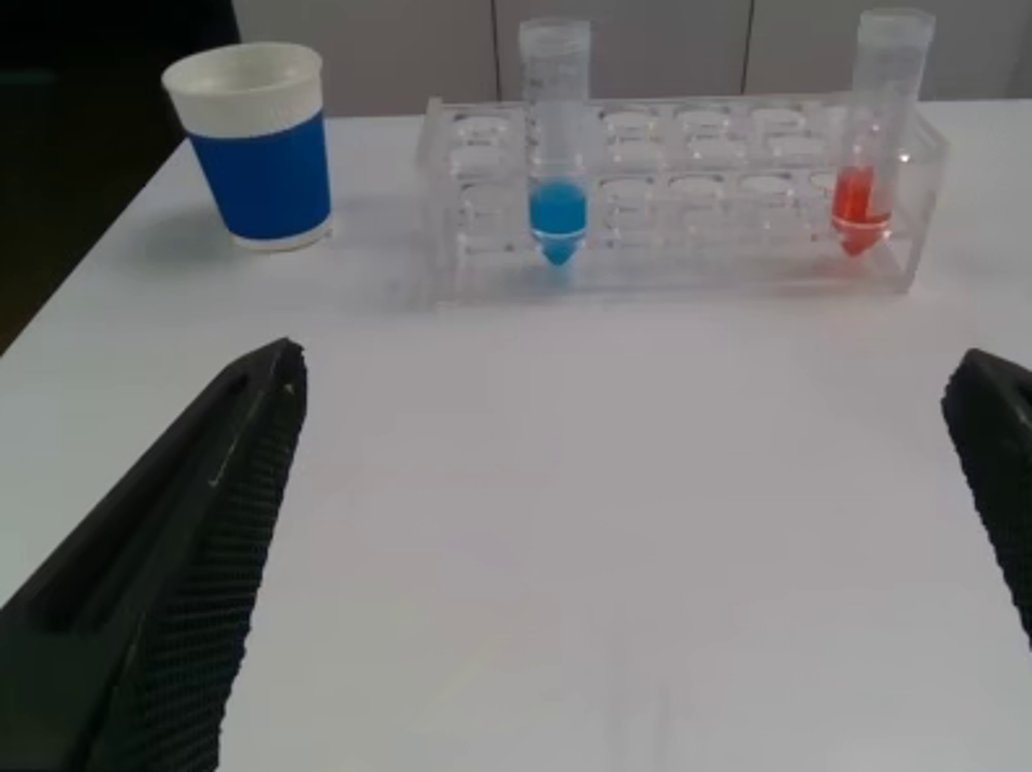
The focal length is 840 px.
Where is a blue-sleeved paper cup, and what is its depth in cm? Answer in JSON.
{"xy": [276, 183], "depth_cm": 43.6}
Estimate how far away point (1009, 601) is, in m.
0.27
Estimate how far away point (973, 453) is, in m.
0.11
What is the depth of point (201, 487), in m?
0.09
